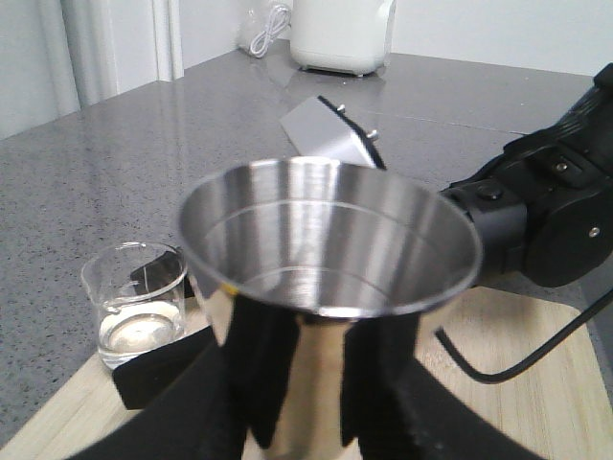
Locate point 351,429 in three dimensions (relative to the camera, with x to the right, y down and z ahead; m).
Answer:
(0.007, 0.036, 0.079)

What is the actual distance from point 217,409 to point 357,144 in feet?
0.450

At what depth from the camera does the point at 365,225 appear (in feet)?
0.315

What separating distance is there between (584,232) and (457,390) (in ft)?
0.353

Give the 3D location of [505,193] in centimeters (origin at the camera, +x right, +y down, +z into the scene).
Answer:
(10.8, -1.0, 25.8)

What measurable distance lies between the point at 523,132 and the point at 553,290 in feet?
1.414

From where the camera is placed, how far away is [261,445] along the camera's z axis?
0.085m

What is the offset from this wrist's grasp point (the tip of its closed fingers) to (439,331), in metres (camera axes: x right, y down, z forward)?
(0.082, 0.041, 0.176)

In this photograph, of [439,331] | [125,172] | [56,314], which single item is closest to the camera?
[439,331]

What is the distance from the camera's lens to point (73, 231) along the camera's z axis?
0.405 metres

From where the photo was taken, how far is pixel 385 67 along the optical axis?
110.0cm

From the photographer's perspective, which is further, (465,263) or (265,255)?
(265,255)

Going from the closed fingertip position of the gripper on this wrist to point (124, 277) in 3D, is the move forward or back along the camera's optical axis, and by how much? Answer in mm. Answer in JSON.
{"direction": "forward", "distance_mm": 123}

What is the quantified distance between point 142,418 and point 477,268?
0.177ft

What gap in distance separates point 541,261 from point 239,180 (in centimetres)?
21.3

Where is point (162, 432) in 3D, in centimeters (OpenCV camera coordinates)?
(-2.0, 3.1, 6.6)

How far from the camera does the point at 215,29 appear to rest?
40.23 inches

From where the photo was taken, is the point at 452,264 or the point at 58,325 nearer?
the point at 452,264

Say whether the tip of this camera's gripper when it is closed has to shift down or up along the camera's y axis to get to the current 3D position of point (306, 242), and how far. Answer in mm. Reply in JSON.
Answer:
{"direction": "up", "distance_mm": 26}

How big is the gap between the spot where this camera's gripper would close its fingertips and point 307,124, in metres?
0.112

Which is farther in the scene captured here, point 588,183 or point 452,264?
point 588,183

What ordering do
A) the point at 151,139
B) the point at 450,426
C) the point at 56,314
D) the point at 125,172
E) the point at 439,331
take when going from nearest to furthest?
1. the point at 450,426
2. the point at 439,331
3. the point at 56,314
4. the point at 125,172
5. the point at 151,139

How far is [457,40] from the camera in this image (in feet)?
4.001

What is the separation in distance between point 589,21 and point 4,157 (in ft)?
4.054

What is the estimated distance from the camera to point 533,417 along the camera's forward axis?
25.0 centimetres

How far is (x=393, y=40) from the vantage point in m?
1.257

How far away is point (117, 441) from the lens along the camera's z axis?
2.49 inches
